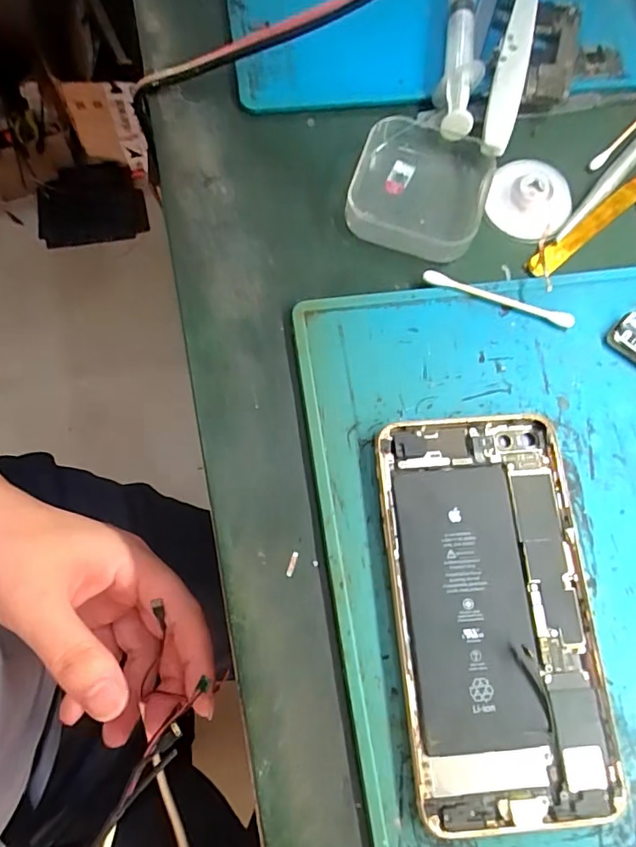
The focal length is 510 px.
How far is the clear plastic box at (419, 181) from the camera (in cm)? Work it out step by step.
Edge pixels: (354, 170), (484, 211)
True span across the view ≈ 6.5 cm
Span in pixels = √((484 − 354)² + (211 − 170)²) = 136 px
Distance = focal length × true span / span in pixels = 510 × 6.5 / 136 = 24.4 cm
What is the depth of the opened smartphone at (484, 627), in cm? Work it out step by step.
Edge pixels: (473, 418), (524, 830)
True span across the view ≈ 16.6 cm
Span in pixels = √((524 − 473)² + (830 − 418)²) = 415 px
Distance = focal length × true span / span in pixels = 510 × 16.6 / 415 = 20.4 cm
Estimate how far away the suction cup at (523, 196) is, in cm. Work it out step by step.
Edge pixels: (485, 202), (572, 202)
True span across the view ≈ 4.2 cm
Span in pixels = 572 − 485 = 87 px
Distance = focal length × true span / span in pixels = 510 × 4.2 / 87 = 24.6 cm
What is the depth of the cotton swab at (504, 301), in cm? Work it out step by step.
Edge pixels: (422, 276), (574, 324)
True span across the view ≈ 7.4 cm
Span in pixels = √((574 − 422)² + (324 − 276)²) = 159 px
Distance = focal length × true span / span in pixels = 510 × 7.4 / 159 = 23.7 cm
